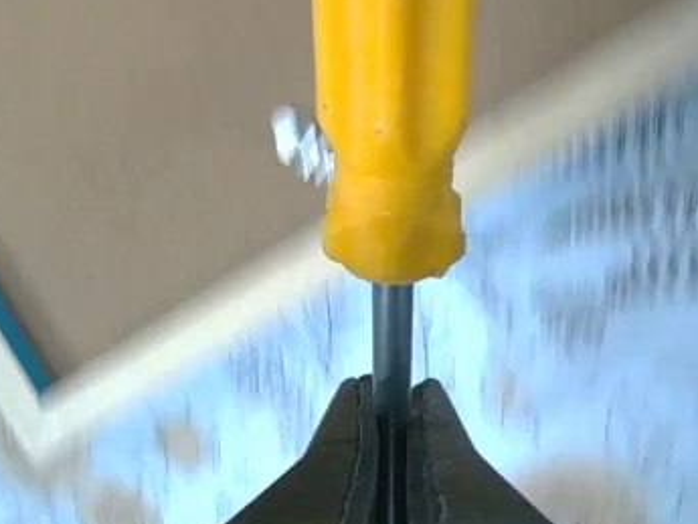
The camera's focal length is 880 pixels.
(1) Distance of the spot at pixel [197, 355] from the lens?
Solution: 26.5cm
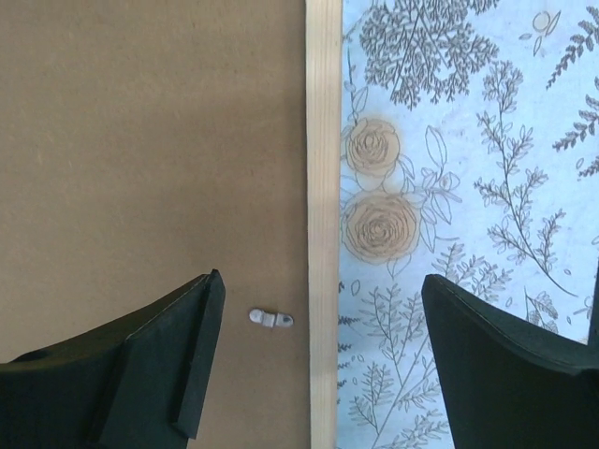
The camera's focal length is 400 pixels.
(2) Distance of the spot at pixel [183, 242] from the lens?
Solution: 20.7cm
